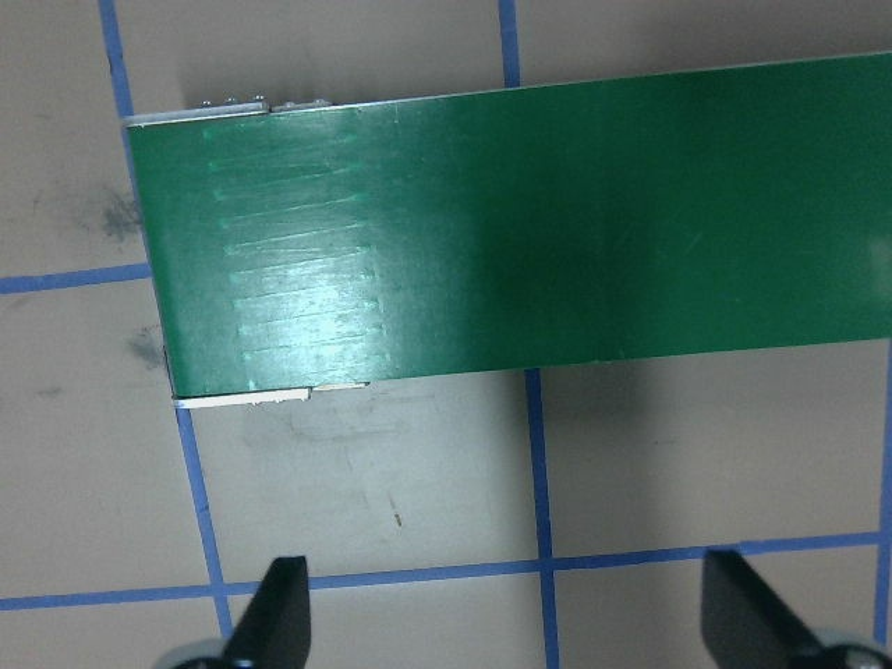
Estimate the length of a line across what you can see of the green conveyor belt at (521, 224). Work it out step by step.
Actual span ≈ 15.0 cm
Endpoints: (509, 91), (535, 365)
Apparent span = √((535 − 509)² + (365 − 91)²) = 275 px
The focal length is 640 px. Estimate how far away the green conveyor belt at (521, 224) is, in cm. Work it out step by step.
Depth = focal length × actual span ÷ apparent span = 640 × 15.0 ÷ 275 = 34.9 cm
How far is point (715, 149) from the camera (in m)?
0.345
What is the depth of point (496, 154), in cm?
34.6
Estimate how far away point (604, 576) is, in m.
0.467
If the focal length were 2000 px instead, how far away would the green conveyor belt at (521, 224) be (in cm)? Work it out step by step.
Depth = focal length × actual span ÷ apparent span = 2000 × 15.0 ÷ 275 = 109.1 cm
